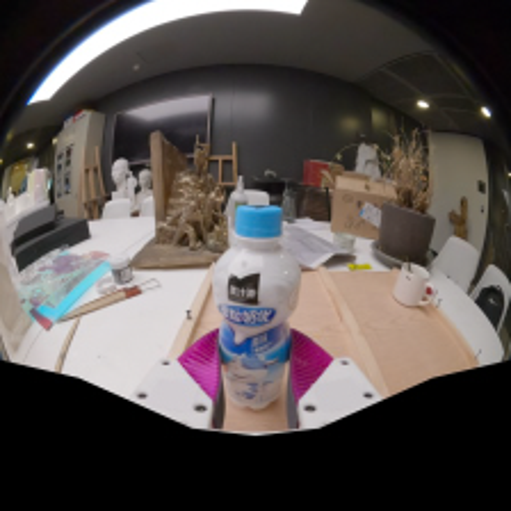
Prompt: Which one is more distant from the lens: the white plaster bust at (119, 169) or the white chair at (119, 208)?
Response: the white plaster bust

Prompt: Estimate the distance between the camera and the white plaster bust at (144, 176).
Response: 205.5 cm

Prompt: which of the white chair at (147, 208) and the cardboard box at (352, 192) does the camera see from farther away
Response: the white chair

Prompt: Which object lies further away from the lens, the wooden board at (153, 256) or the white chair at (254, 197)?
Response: the white chair

